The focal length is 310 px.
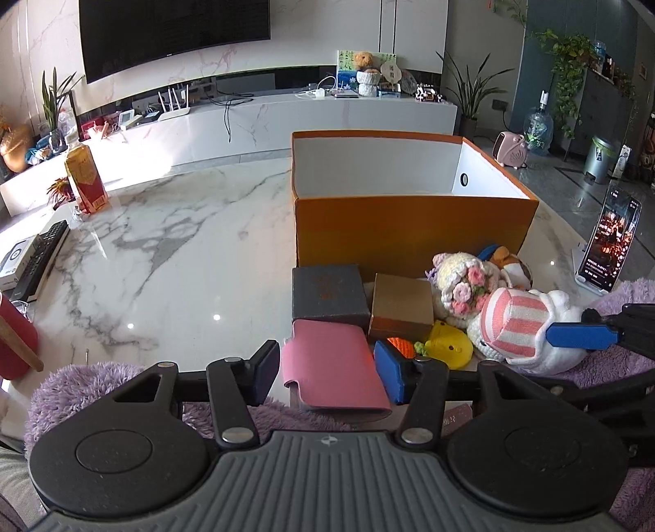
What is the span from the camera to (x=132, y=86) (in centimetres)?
135.7

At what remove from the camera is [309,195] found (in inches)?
19.06

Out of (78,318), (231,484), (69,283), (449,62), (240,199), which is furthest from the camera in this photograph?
(449,62)

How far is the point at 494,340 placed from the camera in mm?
195

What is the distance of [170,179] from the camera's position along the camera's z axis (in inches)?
22.27

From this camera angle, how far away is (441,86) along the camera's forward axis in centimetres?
175.5

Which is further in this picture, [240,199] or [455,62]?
[455,62]

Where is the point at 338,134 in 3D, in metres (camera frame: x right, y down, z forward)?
(0.014, -0.211, 0.426)

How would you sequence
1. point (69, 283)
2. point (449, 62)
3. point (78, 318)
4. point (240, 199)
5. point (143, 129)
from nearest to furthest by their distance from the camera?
point (78, 318) < point (69, 283) < point (240, 199) < point (143, 129) < point (449, 62)

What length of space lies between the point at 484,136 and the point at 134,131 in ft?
8.226

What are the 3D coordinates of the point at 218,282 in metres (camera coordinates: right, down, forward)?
(-0.132, 0.011, 0.348)

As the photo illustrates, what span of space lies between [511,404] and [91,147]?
6.971 feet

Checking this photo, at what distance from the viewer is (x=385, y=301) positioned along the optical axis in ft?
0.894

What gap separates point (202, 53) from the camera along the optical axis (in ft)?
4.441

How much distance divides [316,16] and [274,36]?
0.929 ft

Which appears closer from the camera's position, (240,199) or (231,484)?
(231,484)

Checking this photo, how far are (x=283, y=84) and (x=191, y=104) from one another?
596 mm

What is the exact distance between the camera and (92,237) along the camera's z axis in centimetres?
42.3

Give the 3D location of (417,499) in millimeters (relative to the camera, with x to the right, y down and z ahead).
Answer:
(15, 39, 41)

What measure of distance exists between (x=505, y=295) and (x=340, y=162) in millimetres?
339

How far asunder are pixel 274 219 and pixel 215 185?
177 mm

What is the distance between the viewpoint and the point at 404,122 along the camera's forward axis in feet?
5.578

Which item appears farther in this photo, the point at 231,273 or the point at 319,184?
the point at 319,184
